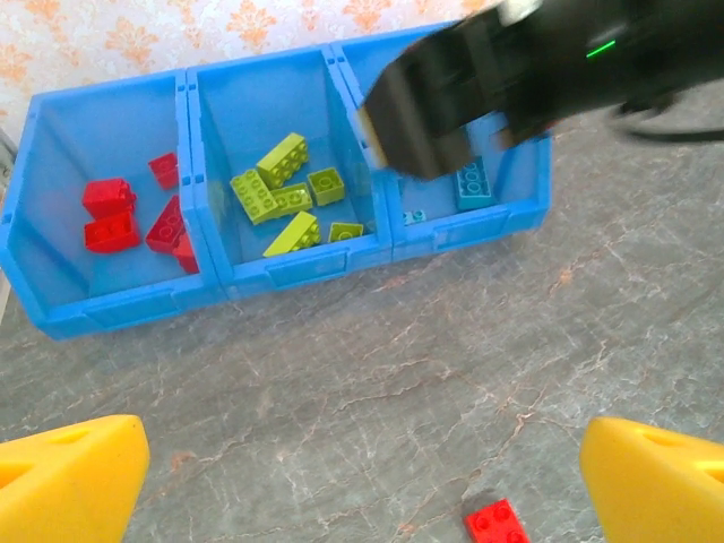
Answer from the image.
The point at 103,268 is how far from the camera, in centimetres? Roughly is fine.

It's 45 cm away.

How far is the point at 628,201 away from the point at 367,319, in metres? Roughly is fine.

~0.32 m

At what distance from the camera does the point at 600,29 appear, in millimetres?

That's 176 mm.

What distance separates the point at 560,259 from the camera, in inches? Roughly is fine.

I'd estimate 17 in.

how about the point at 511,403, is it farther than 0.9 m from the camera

nope

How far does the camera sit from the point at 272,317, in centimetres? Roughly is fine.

About 42 cm from the camera.

